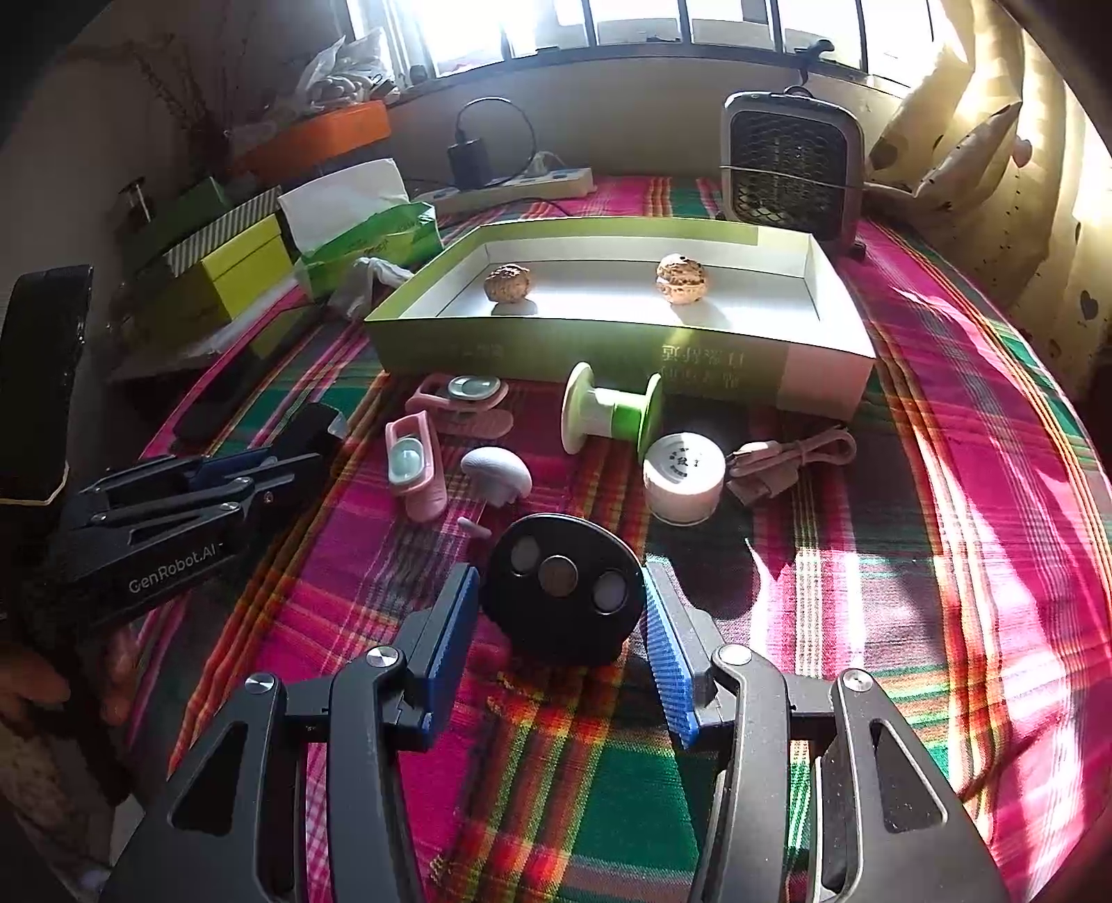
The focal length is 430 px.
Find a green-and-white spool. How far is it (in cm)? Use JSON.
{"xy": [612, 414], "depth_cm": 14.5}
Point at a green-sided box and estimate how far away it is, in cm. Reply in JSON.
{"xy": [591, 344], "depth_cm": 16.9}
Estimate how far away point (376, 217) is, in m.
0.332
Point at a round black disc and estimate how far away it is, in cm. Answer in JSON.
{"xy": [563, 587], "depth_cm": 11.2}
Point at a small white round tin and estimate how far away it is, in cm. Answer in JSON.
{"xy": [685, 473], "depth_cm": 12.9}
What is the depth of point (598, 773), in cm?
9.1
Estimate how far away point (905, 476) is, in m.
0.129
